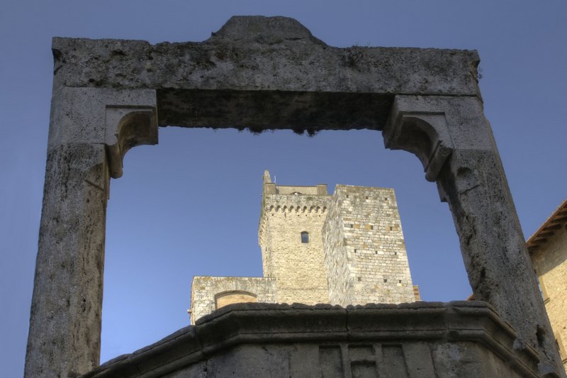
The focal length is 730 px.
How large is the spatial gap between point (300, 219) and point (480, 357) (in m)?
38.9

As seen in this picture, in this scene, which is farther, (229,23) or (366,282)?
(366,282)

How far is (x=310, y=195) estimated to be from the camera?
143 ft

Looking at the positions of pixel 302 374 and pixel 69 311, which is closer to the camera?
pixel 302 374

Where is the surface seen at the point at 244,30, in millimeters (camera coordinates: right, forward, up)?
(-362, 6742, 1463)

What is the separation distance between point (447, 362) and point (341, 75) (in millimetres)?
3273

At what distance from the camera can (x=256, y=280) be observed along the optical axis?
35.0m

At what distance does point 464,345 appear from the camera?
3805 mm

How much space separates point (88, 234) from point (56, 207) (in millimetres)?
301

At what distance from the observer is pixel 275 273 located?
40062 millimetres

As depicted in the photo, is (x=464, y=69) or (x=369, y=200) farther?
(x=369, y=200)

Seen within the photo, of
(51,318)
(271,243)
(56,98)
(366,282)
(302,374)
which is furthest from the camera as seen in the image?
(271,243)

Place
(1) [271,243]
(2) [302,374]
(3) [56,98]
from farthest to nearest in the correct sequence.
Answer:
(1) [271,243], (3) [56,98], (2) [302,374]

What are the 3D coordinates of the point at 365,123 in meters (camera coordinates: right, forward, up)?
(0.74, 6.60, 0.59)

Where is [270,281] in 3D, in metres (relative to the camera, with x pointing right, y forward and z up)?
(-0.64, 35.50, -4.50)

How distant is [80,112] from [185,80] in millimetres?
913

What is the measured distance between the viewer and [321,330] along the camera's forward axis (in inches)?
146

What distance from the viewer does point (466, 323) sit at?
3824 mm

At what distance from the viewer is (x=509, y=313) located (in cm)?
513

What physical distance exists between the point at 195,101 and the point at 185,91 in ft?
0.47

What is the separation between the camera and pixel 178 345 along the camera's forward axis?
376cm

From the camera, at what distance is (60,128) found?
224 inches

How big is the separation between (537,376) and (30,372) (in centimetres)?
306
